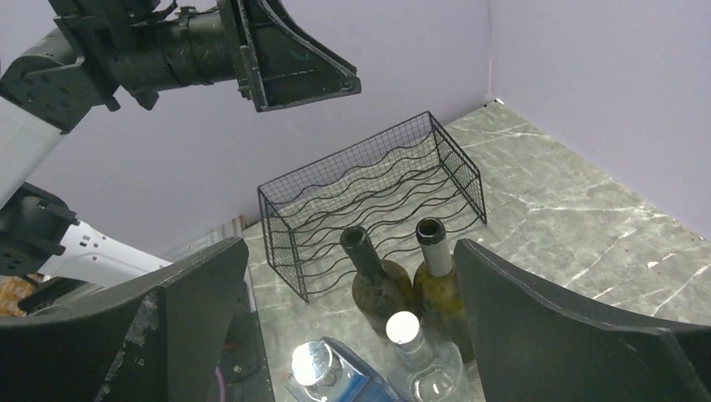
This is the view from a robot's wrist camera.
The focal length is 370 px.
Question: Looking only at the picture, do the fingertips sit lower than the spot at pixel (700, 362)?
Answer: no

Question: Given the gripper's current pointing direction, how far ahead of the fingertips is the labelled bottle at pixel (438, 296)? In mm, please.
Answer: 98

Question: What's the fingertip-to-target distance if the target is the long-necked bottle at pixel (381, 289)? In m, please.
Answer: 0.280

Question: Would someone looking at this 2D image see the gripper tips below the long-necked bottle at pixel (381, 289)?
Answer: no

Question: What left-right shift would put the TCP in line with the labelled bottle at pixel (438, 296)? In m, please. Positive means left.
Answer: -0.091

